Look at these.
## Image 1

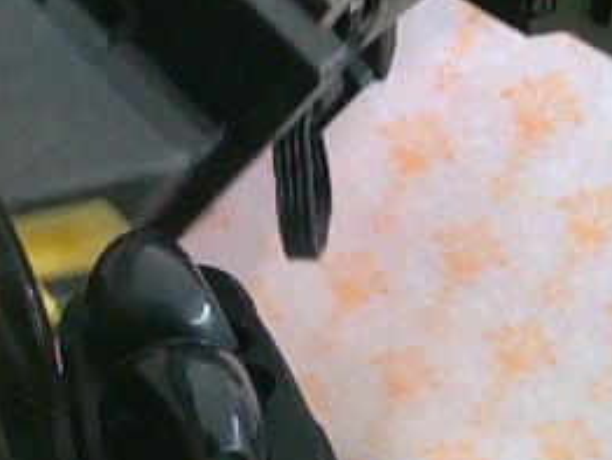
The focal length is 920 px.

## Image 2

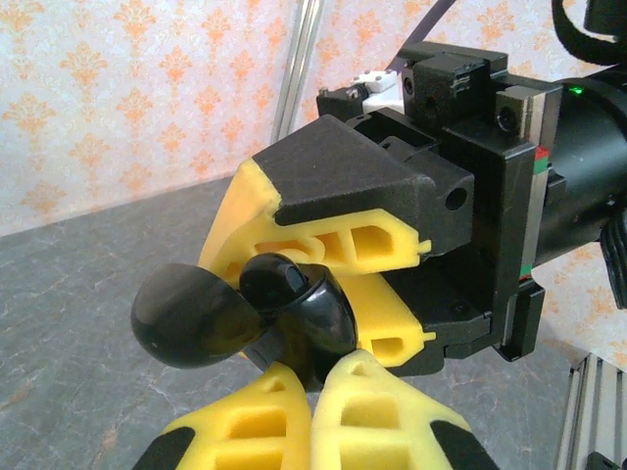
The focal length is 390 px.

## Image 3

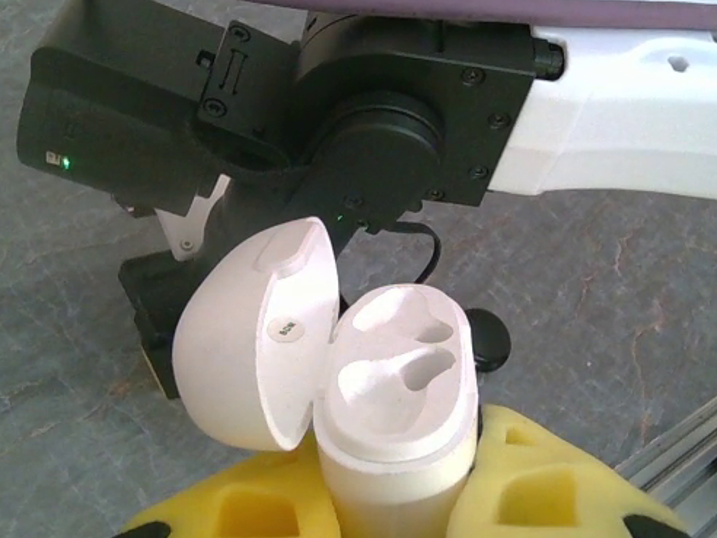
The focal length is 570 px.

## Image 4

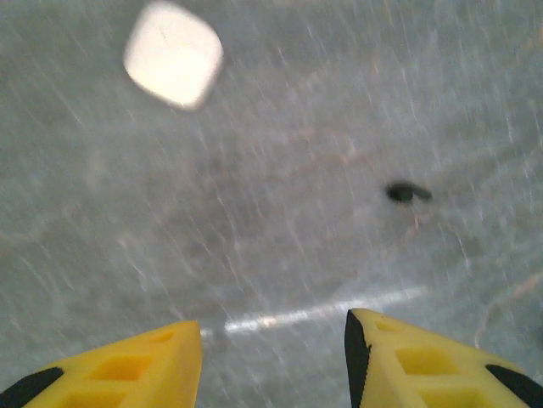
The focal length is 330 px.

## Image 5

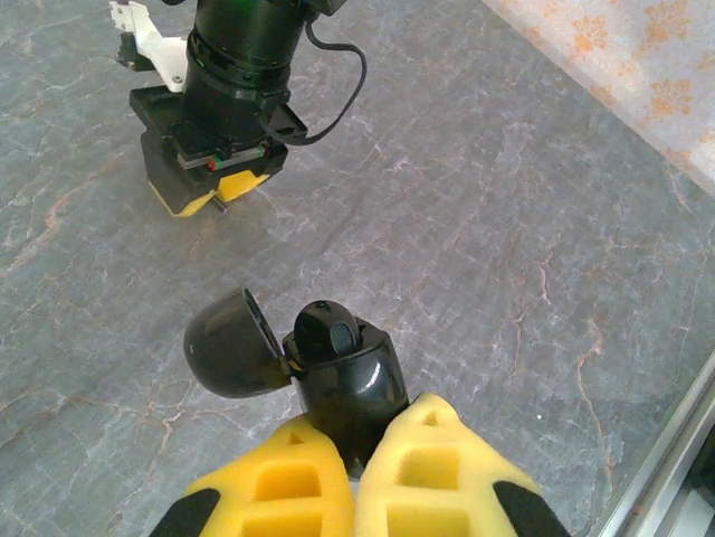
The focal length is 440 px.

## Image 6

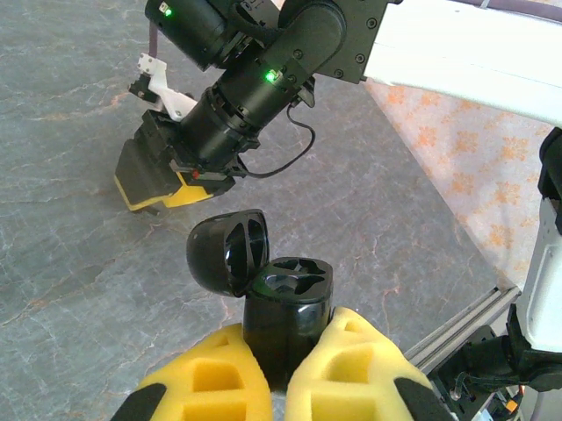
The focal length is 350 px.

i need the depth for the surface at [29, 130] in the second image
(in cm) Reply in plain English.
50.0 cm, roughly.
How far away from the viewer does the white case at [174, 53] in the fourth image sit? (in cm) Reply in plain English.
Roughly 17.2 cm from the viewpoint.
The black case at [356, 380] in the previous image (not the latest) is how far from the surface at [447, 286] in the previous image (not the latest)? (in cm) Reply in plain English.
Around 32.1 cm.
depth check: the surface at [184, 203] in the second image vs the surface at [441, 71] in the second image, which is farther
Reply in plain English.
The surface at [184, 203] in the second image lies farther out.
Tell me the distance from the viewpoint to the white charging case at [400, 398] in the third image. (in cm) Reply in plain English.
It's 7.5 cm away.
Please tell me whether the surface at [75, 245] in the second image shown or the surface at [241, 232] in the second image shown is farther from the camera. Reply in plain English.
The more distant is the surface at [75, 245] in the second image shown.
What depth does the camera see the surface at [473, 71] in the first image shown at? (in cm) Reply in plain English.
Depth: 68.7 cm.
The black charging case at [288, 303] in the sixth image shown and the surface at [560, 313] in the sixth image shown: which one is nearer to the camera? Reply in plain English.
The black charging case at [288, 303] in the sixth image shown is closer.
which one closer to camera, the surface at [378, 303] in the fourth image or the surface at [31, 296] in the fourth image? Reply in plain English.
That's the surface at [31, 296] in the fourth image.
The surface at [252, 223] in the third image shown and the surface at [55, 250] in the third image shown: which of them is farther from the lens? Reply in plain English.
That would be the surface at [55, 250] in the third image shown.
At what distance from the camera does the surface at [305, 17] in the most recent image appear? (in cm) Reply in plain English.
21.4 cm from the camera.
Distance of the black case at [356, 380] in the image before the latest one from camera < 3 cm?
Nope
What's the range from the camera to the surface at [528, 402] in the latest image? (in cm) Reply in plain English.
Looks like 54.1 cm.
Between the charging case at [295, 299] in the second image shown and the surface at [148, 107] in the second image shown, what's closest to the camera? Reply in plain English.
The charging case at [295, 299] in the second image shown is nearer.
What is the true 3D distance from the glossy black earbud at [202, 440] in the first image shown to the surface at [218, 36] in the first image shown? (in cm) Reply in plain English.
It comes to 7.5 cm.
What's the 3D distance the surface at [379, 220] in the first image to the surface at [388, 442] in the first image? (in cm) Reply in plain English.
~20.3 cm
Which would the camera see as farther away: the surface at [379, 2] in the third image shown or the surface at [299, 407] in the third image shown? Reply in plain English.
The surface at [379, 2] in the third image shown is further.
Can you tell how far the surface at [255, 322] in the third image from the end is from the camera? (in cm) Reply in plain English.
Approximately 22.3 cm.
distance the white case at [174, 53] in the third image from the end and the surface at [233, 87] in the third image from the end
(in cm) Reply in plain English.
roughly 4.0 cm
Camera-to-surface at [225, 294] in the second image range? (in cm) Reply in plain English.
The camera is 7.9 cm from the surface at [225, 294] in the second image.
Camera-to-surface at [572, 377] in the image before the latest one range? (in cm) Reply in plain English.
The surface at [572, 377] in the image before the latest one sits about 37.6 cm away.
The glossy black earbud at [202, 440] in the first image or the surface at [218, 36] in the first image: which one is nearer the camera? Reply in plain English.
The glossy black earbud at [202, 440] in the first image is nearer.
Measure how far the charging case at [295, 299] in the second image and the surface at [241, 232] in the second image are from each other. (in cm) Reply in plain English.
I'd say 2.4 cm.
